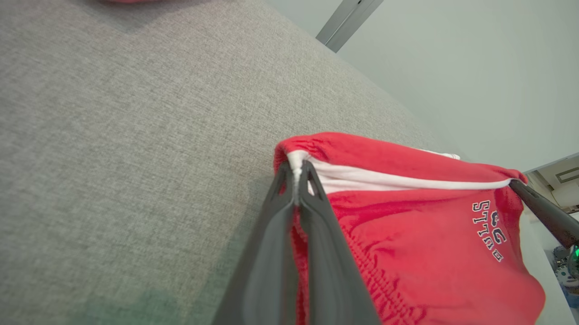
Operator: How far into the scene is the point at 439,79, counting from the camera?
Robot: Roughly 61.9 centimetres
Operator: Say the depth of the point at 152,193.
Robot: Roughly 9.9 centimetres
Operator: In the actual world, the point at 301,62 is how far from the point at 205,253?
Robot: Roughly 19.2 centimetres
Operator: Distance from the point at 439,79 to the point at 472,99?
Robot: Roughly 13.6 centimetres
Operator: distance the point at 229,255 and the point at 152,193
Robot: Roughly 4.6 centimetres
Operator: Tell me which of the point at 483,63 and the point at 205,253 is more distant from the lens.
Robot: The point at 483,63
